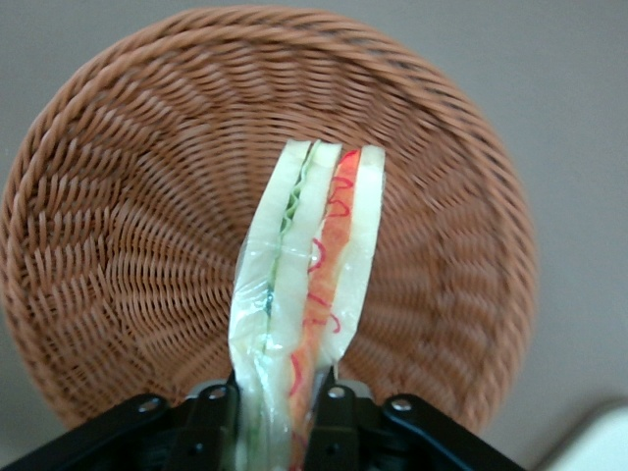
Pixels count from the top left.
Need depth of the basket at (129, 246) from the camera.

Close to 0.245 m.

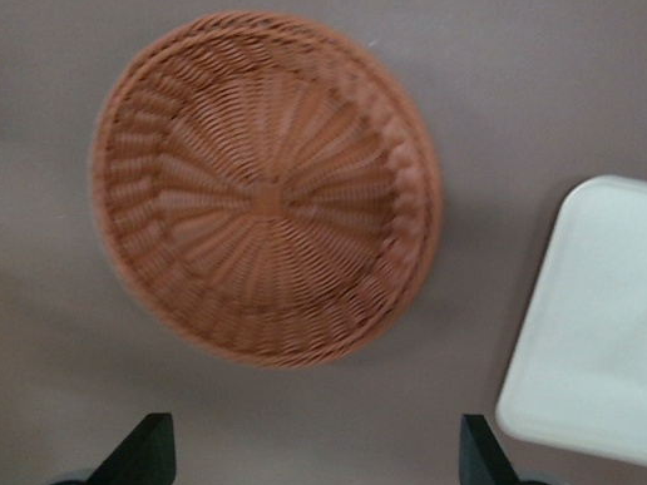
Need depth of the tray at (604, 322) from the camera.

Close to 0.432 m.

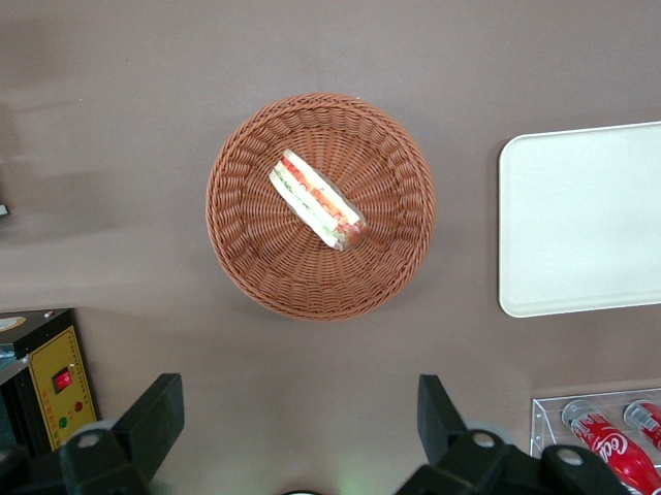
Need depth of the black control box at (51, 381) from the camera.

Close to 0.530 m.

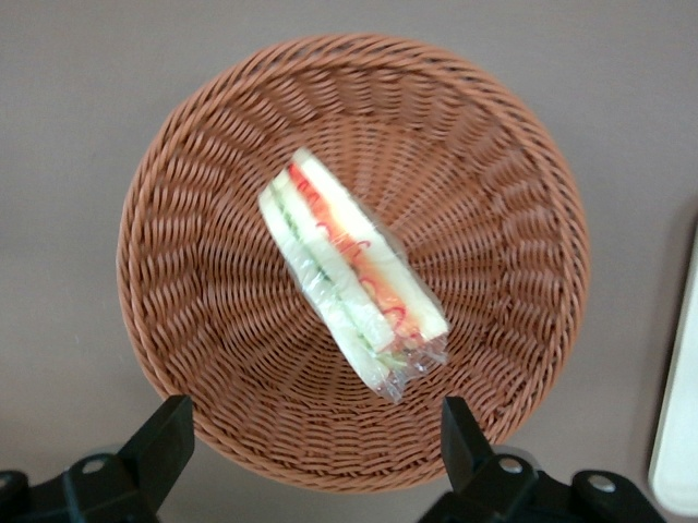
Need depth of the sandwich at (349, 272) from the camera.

Close to 0.215 m.

